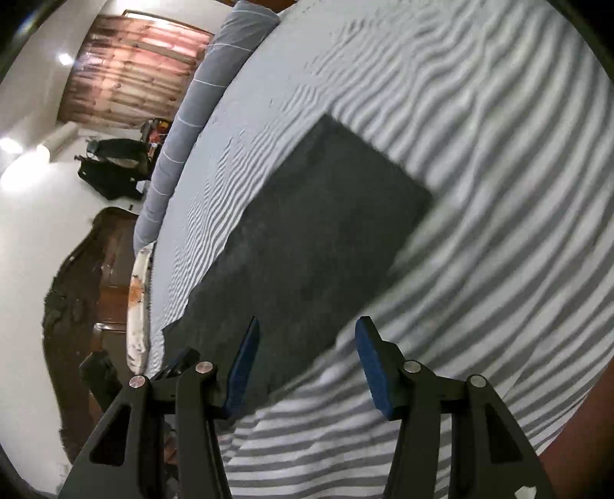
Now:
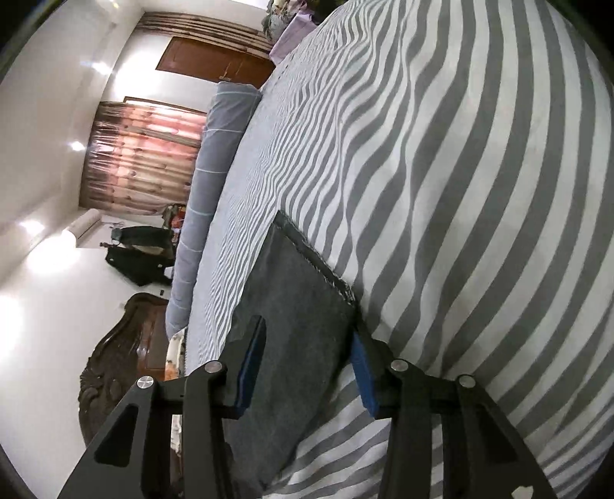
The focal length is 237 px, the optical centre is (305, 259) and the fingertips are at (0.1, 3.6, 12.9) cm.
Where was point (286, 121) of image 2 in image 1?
[331, 43]
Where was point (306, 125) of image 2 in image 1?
[360, 51]
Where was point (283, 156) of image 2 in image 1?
[328, 70]
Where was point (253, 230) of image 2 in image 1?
[281, 130]
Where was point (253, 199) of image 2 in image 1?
[277, 104]
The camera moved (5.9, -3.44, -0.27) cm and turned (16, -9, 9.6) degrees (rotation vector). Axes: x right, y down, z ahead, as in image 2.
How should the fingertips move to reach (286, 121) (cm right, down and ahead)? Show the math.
In image 1: (331, 43)
Lens distortion: large, but it has little effect on this depth
Without the rotation = (331, 43) rotated by (-16, 9, -9.6) degrees = (336, 135)
Parallax in x = 336 - 286 = 50 px
Pixels from centre = 336 - 305 = 31 px
Depth = (focal length * move right - pixels from centre * move ahead) / parallax = (237 * 5.9 - 31 * (-0.27)) / 50 = (1398.3 - (-8.37)) / 50 = 1406.67 / 50 = 28.1 cm
Right of the camera ~ -2.6 cm
Down from the camera ~ -18.8 cm
From the fingertips = (right, down, depth) - fingertips = (-2.6, -18.8, 28.1) - (0.1, 3.6, 12.9) = (-2.7, -22.4, 15.2) cm
Between the fingers? no
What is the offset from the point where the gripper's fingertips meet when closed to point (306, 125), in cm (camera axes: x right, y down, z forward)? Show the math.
In image 1: (360, 51)
Lens distortion: too large to triangulate
Depth by eye ~ 20.7 cm
Right of the camera ~ 0.1 cm
Down from the camera ~ -13.3 cm
From the fingertips = (right, down, depth) - fingertips = (0.1, -13.3, 20.7) - (0.1, 3.6, 12.9) = (0.0, -16.9, 7.8) cm
Between the fingers? no
